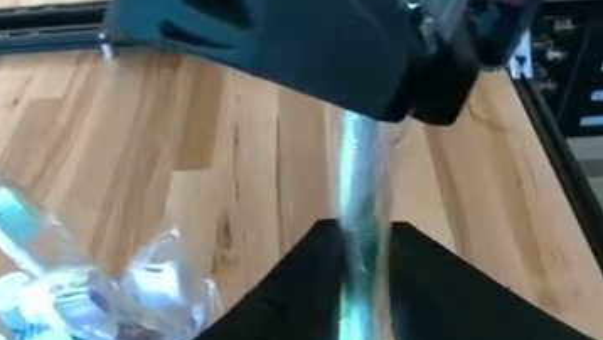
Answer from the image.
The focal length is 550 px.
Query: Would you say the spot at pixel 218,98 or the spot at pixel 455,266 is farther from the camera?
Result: spot at pixel 218,98
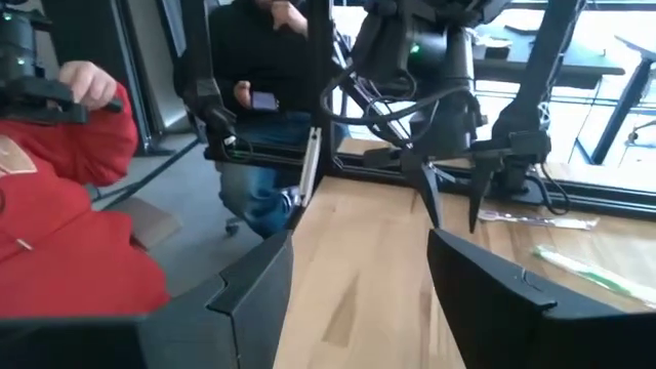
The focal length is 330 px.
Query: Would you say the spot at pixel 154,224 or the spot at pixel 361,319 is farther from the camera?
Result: spot at pixel 154,224
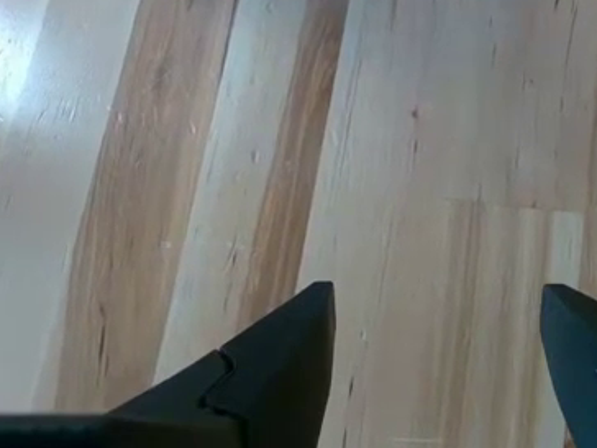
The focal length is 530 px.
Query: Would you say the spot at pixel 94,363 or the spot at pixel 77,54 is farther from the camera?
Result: spot at pixel 77,54
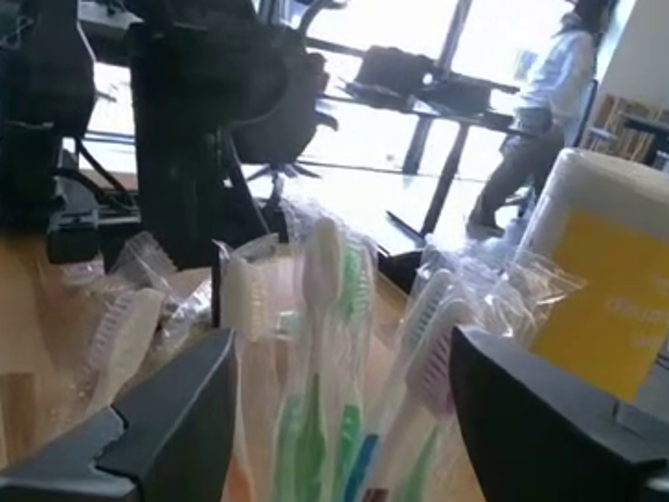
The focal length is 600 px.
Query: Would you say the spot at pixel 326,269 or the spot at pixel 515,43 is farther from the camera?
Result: spot at pixel 515,43
